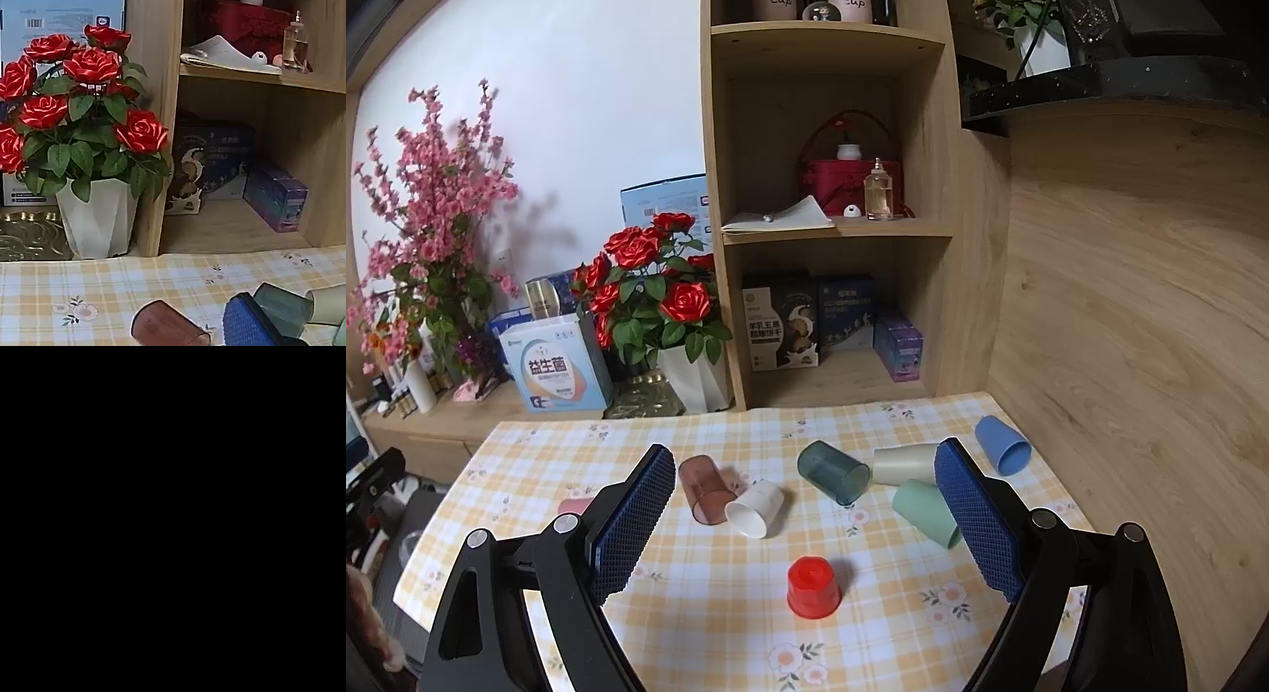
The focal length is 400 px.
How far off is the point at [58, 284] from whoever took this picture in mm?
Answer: 618
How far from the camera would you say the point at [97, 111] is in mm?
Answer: 572
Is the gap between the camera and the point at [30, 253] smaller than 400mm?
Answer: no
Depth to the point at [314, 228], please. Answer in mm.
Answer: 904
